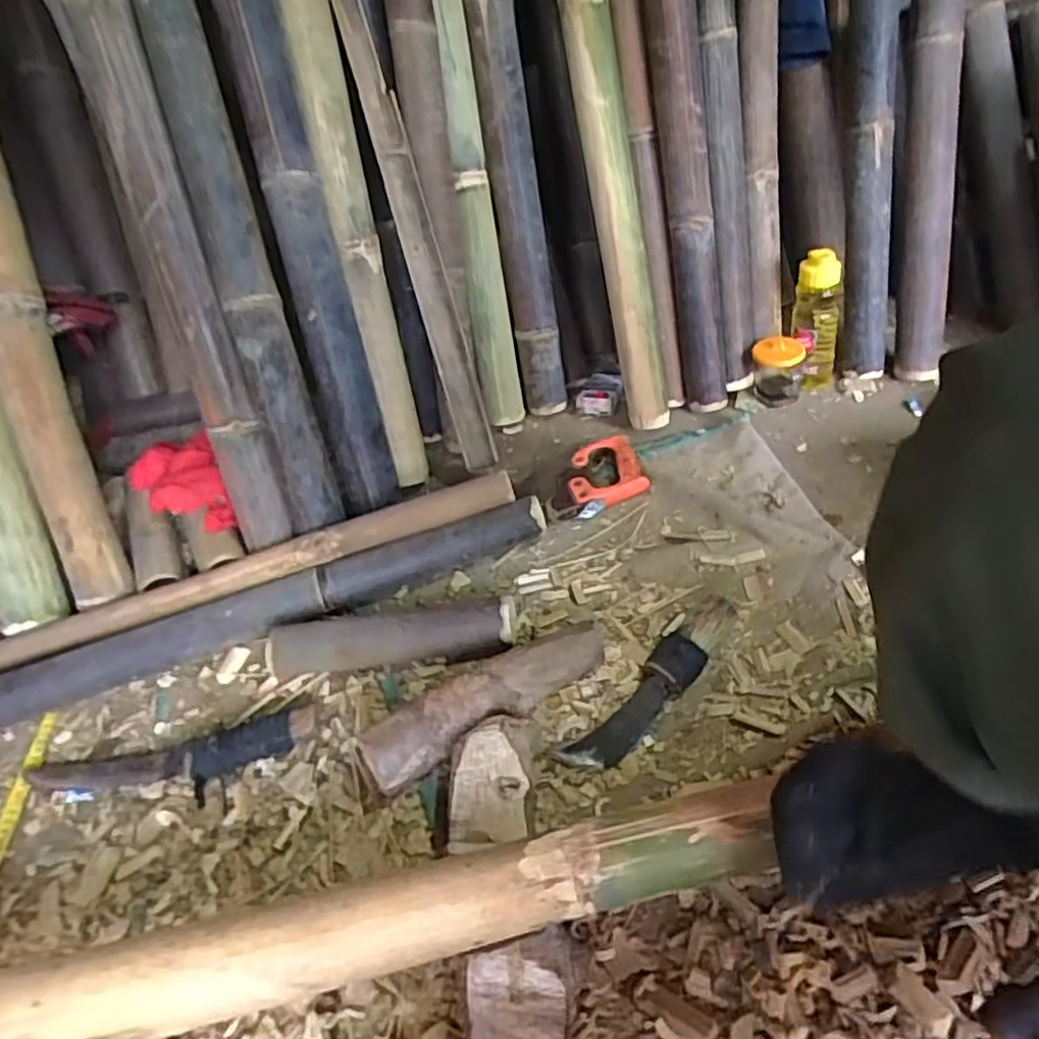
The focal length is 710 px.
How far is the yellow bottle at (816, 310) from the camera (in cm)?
109.2
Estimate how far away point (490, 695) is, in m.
0.681
